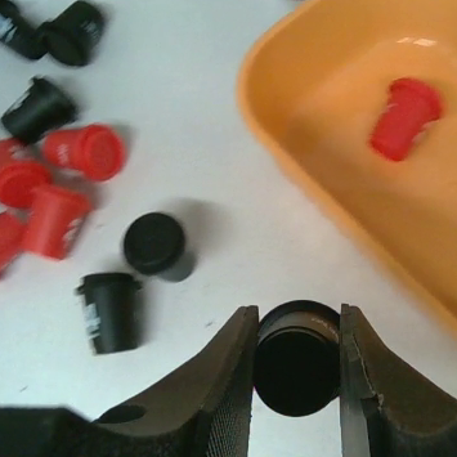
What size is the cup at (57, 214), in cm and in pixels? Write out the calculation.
Physical size ≈ 4.2 cm
Edges: (46, 256), (65, 190)
Size in the image = √((65 − 46)² + (256 − 190)²) = 69 px
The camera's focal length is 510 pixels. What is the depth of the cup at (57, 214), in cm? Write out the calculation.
Depth = focal length × physical size ÷ size in the image = 510 × 4.2 ÷ 69 = 31.0 cm
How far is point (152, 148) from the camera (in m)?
0.339
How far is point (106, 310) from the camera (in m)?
0.275
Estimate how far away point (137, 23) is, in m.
0.379
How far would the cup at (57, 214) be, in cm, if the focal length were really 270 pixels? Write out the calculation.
Depth = focal length × physical size ÷ size in the image = 270 × 4.2 ÷ 69 = 16.4 cm
